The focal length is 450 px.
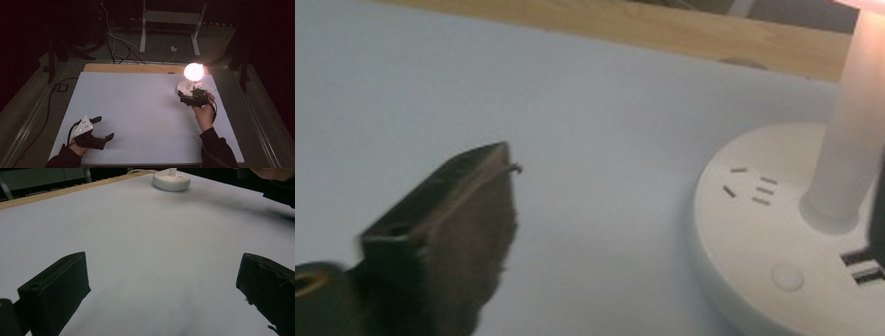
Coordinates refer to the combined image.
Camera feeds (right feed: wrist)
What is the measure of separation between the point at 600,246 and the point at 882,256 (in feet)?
0.482

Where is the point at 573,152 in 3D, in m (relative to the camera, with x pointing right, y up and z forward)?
(-0.009, 0.009, 0.267)

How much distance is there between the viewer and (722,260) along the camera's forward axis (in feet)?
0.577

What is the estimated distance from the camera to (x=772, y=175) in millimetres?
198

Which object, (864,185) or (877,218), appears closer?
(877,218)

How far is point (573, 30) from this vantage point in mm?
398

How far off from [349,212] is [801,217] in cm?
22.9

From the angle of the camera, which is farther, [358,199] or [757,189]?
[358,199]

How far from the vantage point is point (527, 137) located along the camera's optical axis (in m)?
0.280

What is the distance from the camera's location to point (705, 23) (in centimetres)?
38.0

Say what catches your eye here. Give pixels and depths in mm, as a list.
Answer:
- small round button [788, 279]: 166 mm
- slim white stem [873, 127]: 135 mm

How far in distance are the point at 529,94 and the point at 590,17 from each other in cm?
14.0

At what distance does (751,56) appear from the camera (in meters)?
0.343

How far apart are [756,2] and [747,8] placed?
0.049 m

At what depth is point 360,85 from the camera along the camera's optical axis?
33.7cm

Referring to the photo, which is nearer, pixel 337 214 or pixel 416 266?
pixel 416 266

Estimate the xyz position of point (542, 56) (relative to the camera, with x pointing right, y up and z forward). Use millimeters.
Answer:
(-34, 82, 337)

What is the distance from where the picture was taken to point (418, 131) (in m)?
0.296
